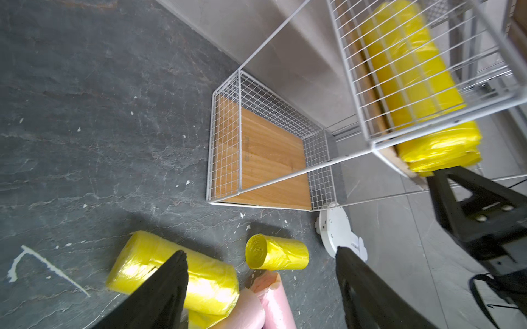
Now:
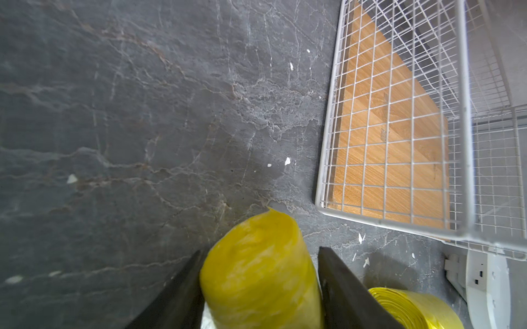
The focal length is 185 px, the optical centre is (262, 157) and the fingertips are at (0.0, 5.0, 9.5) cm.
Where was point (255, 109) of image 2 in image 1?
[165, 161]
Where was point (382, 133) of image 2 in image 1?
[238, 156]
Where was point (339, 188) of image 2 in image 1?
[217, 189]
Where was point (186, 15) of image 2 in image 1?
[125, 129]
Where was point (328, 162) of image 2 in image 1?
[211, 178]
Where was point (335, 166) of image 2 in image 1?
[214, 179]
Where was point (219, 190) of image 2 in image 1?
[150, 201]
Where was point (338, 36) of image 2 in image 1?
[211, 114]
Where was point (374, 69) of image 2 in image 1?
[234, 125]
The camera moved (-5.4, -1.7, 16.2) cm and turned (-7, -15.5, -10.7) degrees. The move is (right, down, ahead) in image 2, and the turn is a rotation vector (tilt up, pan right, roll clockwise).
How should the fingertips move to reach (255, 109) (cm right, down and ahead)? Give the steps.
Same point in image 1: (165, 161)
Lens distortion: small
Corrected for the turn = (165, 161) rotated by (7, 15.5, 10.7) degrees = (224, 127)
Shift in x = 224 - 255 = -31 px
Pixels from centre = 224 - 262 = -38 px
Depth = (focal length · move right - pixels from centre · move ahead) / shift = (185 · (-5.4) - (-38) · 16.2) / (-31) = (-999 - (-615.6)) / (-31) = -383.4 / (-31) = 12.4 cm
Right of the camera ≈ -0.5 cm
Down from the camera ≈ -3.0 cm
From the fingertips = (right, down, depth) - fingertips = (-0.5, -3.0, 12.4) - (0.0, 5.0, 9.5) = (-0.5, -8.0, 2.9) cm
Is that point where the fingertips would close? no
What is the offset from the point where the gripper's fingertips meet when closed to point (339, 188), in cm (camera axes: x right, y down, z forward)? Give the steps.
Same point in image 1: (217, 189)
Lens distortion: small
Corrected for the turn = (217, 189) rotated by (7, 15.5, 10.7) degrees = (265, 162)
Shift in x = 265 - 339 = -74 px
Pixels from centre = 265 - 262 = 3 px
Depth = (focal length · move right - pixels from centre · move ahead) / shift = (185 · (-5.4) - 3 · 16.2) / (-74) = (-999 - 48.6) / (-74) = -1047.6 / (-74) = 14.2 cm
Right of the camera ≈ 5.9 cm
Down from the camera ≈ 2.2 cm
From the fingertips = (right, down, depth) - fingertips = (5.9, 2.2, 14.2) - (0.0, 5.0, 9.5) = (5.9, -2.8, 4.7) cm
Is that point where the fingertips would close? no
